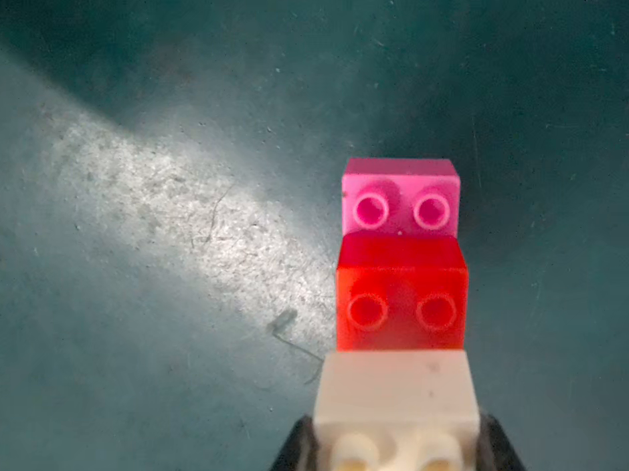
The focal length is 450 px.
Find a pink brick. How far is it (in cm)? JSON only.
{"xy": [398, 193], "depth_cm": 12.1}
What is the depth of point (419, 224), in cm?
12.0
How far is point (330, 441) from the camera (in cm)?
8.0
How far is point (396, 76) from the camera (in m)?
0.212
